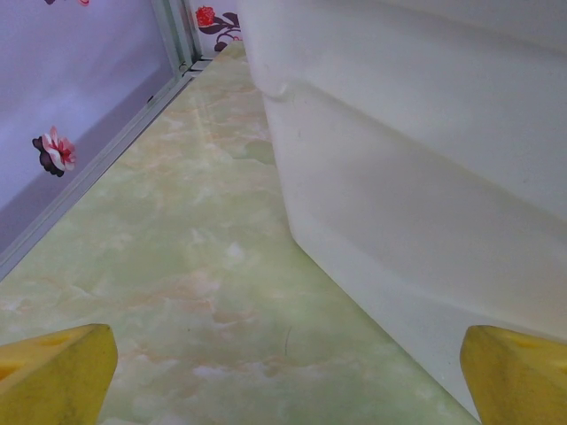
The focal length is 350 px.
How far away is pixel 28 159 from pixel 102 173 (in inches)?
3.06

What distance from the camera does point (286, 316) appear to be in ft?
0.593

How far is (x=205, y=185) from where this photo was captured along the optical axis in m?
0.257

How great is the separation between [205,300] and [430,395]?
0.118m

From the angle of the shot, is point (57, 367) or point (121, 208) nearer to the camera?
point (57, 367)

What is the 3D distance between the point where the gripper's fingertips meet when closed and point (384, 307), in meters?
0.075

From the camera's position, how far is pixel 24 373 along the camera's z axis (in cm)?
6.5

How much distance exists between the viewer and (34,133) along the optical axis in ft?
0.976

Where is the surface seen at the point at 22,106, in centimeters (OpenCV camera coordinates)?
(-21.5, -8.7, 28.4)

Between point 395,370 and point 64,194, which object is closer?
point 395,370

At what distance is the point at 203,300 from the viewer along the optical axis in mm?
191

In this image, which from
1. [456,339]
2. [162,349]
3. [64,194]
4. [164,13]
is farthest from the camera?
[164,13]

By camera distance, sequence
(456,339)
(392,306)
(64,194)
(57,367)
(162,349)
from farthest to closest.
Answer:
(64,194) → (162,349) → (392,306) → (456,339) → (57,367)

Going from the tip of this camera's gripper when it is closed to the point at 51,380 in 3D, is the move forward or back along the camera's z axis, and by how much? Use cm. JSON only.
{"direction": "back", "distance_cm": 2.5}

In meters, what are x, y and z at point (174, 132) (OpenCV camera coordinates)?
(-0.097, -0.071, 0.309)

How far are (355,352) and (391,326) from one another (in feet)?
0.071

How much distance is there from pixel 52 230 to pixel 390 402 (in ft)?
0.763

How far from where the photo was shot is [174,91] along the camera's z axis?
396 millimetres

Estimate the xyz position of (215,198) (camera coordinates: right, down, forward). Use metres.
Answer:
(-0.048, -0.010, 0.246)

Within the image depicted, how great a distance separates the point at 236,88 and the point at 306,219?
0.762ft

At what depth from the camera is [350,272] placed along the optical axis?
0.164 m

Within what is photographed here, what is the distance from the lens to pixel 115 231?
0.759 ft

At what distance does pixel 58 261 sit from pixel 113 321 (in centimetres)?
6.6

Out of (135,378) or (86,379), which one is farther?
(135,378)

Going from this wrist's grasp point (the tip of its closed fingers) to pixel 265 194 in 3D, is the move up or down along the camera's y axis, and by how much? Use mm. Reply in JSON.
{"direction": "up", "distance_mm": 42}

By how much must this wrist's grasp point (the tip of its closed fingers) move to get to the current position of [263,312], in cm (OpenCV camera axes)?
(-1.2, 2.3, 8.9)

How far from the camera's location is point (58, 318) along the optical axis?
0.622 feet
